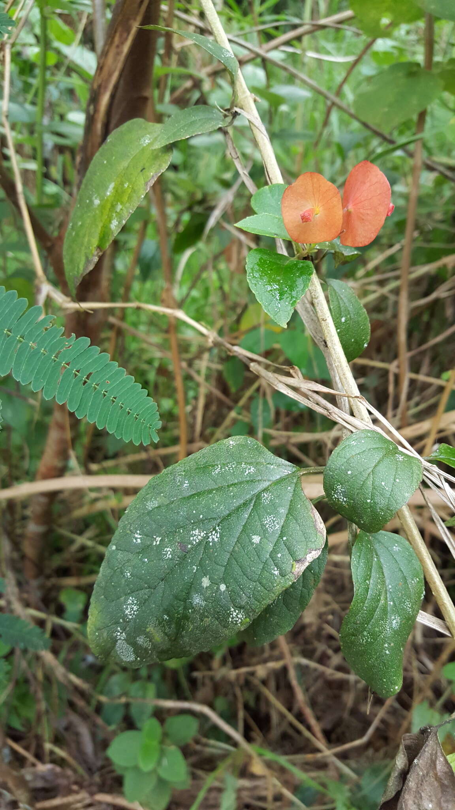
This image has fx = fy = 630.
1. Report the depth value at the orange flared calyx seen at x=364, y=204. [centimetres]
16.2 cm.
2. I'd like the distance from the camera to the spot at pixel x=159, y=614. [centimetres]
15.6 cm.
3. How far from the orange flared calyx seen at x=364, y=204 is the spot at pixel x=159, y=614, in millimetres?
116 mm.
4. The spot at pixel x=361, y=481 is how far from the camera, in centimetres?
14.4 cm.
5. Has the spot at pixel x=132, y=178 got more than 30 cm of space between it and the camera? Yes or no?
No.
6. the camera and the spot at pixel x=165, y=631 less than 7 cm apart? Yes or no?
No.
